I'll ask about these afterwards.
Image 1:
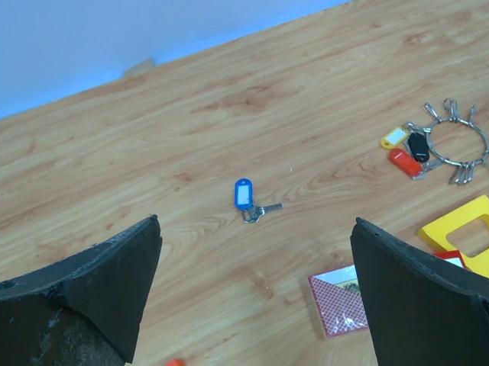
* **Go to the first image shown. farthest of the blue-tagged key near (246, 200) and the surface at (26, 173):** the surface at (26, 173)
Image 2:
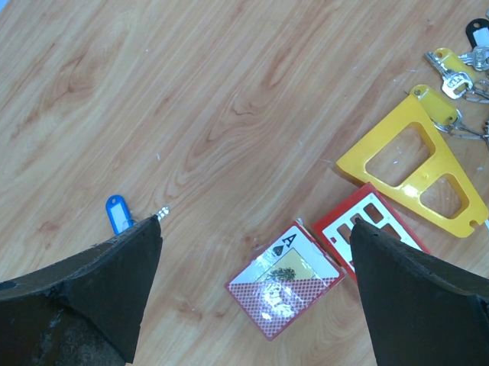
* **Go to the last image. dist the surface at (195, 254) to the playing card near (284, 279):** 9 centimetres
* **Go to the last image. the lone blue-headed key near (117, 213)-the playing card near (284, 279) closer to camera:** the playing card
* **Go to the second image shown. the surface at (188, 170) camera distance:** 35 centimetres
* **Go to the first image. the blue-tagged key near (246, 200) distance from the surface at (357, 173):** 15 centimetres
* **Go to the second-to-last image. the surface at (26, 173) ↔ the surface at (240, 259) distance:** 34 centimetres
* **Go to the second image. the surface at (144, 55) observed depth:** 38 centimetres
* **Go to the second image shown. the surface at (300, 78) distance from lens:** 34 centimetres
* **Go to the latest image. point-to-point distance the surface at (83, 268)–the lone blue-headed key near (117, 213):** 28 centimetres
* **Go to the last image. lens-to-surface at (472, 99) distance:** 30 centimetres
